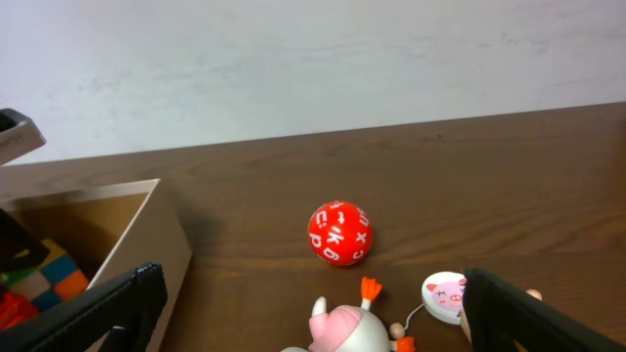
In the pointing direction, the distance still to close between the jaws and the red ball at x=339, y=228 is 0.167 m.
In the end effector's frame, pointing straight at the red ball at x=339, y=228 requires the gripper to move down.
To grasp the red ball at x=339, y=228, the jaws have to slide right.
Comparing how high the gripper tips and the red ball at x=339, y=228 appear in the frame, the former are lower.
